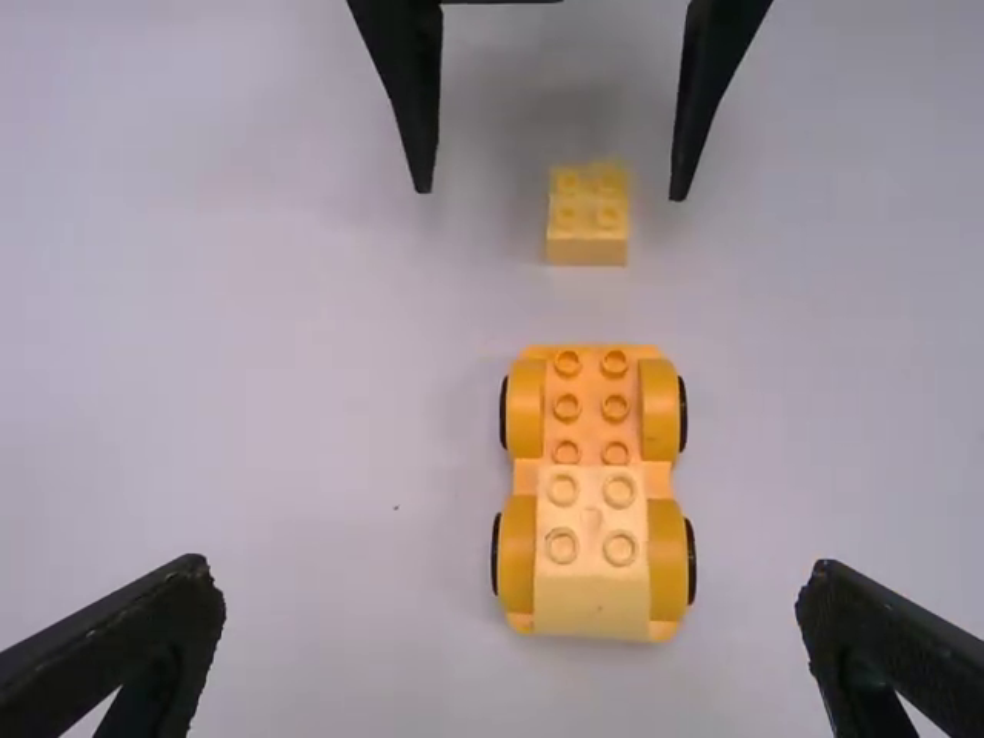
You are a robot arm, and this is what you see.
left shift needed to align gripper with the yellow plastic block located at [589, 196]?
no

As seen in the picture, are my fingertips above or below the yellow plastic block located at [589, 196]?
below

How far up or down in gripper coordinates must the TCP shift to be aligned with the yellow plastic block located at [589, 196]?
3.2 cm up

